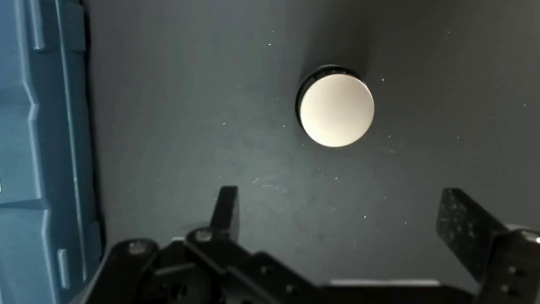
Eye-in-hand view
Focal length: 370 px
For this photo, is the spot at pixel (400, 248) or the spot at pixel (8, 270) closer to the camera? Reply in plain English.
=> In this photo, of the spot at pixel (400, 248) and the spot at pixel (8, 270), the one closer to the camera is the spot at pixel (8, 270).
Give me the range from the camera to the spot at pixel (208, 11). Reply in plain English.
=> From the lens, the spot at pixel (208, 11) is about 38.0cm away.
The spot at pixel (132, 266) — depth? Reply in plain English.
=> The depth of the spot at pixel (132, 266) is 9.9cm.
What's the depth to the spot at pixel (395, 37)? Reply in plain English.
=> From the viewpoint of this photo, the spot at pixel (395, 37) is 37.3cm away.
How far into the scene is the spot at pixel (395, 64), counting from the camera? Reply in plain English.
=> Along the camera's viewing axis, the spot at pixel (395, 64) is 38.0cm out.
